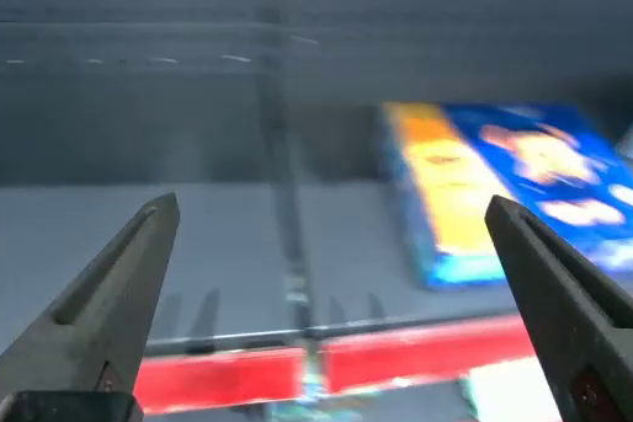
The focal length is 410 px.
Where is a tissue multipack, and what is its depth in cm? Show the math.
Location: (469, 153)
Endpoints: (397, 196), (632, 176)
Size in pixels = √((632 − 397)² + (196 − 176)²) = 236 px
Physical size ≈ 16.2 cm
Distance = focal length × physical size / size in pixels = 410 × 16.2 / 236 = 28.1 cm
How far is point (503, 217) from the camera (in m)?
0.115
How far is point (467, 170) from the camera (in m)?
0.279
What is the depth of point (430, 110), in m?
0.319
